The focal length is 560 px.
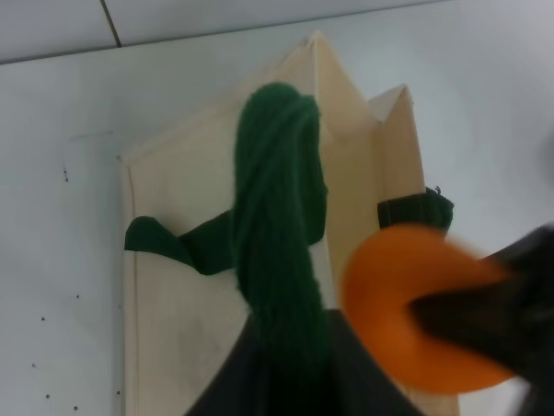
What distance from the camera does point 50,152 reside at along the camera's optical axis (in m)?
0.50

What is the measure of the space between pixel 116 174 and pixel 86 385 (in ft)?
0.59

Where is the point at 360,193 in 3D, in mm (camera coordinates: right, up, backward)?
(69, 12, -462)

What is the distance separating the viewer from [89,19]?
1.638ft

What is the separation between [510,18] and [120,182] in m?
0.40

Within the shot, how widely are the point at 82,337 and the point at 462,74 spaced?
416 mm

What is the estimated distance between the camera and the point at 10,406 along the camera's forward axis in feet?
1.49

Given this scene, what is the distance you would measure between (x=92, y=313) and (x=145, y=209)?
0.321ft

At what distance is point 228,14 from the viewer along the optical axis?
522 millimetres

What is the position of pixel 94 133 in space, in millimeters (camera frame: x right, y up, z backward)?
(-165, 67, -507)

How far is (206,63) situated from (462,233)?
0.28m

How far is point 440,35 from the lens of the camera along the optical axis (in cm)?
54.2

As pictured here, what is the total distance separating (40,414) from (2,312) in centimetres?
9.0

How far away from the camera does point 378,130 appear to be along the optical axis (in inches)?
19.15

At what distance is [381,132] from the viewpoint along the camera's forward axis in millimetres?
485

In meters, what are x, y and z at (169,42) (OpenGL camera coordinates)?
(-0.101, 0.156, -0.530)

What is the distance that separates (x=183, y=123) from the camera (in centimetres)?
50.3

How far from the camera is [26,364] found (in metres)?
0.46
